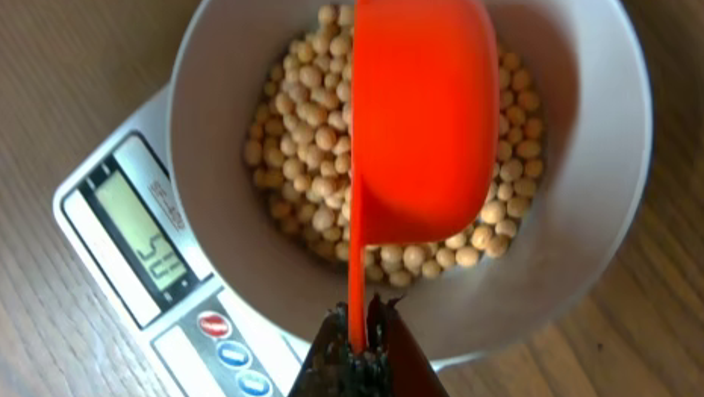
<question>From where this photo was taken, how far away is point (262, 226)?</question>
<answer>approximately 5.9 in</answer>
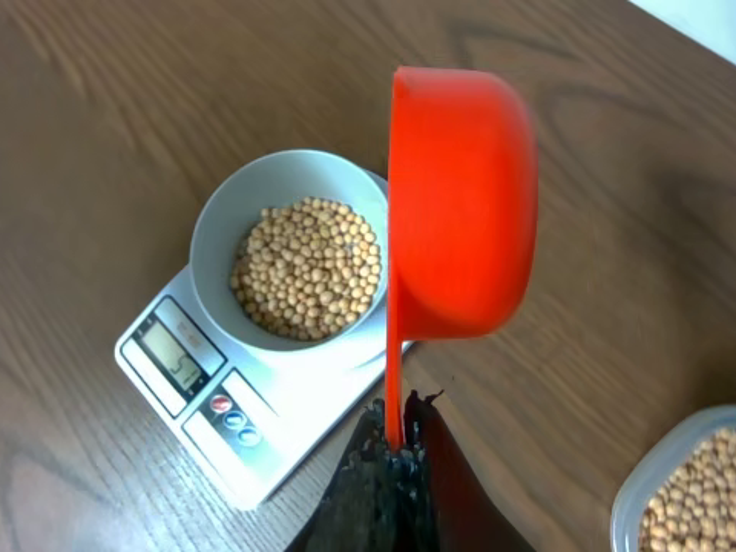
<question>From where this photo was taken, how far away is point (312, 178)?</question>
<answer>approximately 12.0 in</answer>
